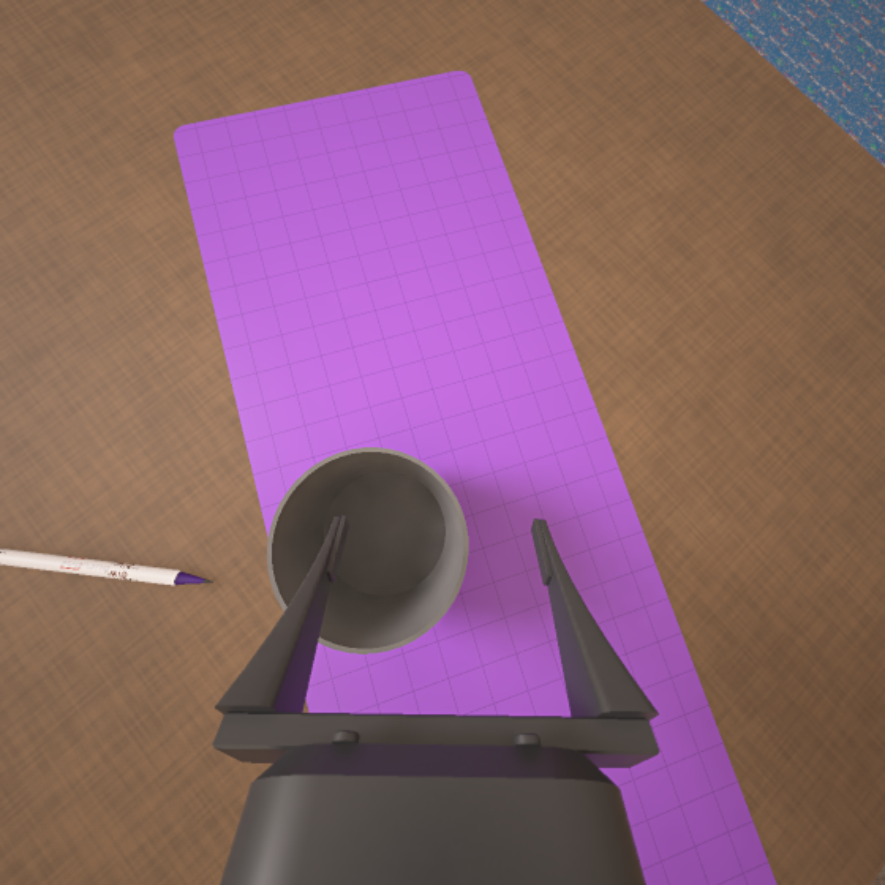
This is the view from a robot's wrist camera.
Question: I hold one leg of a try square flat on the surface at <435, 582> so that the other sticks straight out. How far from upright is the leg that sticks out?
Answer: 83°

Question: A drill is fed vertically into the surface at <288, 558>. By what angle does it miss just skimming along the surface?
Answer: 1°

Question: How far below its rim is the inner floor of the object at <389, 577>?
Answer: 59 mm

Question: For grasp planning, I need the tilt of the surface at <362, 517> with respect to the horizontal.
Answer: 0°

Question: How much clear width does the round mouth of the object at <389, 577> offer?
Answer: 79 mm

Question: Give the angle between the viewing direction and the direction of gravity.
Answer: 9°

